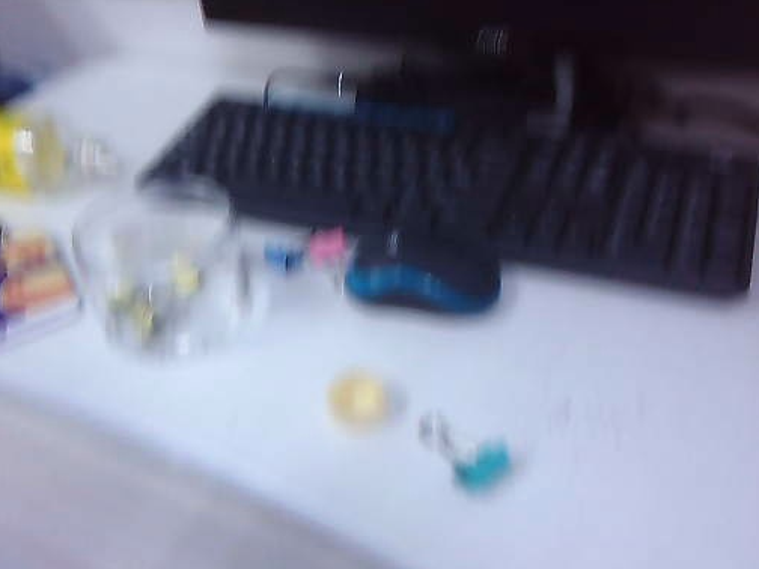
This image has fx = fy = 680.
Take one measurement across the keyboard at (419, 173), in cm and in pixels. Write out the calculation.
Actual size: about 42.8 cm
Endpoints: (184, 133), (753, 230)
Apparent size = sqrt((753 - 184)^2 + (230 - 133)^2) = 577 px
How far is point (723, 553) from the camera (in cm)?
29.4
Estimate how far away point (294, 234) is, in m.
0.506
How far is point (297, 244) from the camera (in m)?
0.496
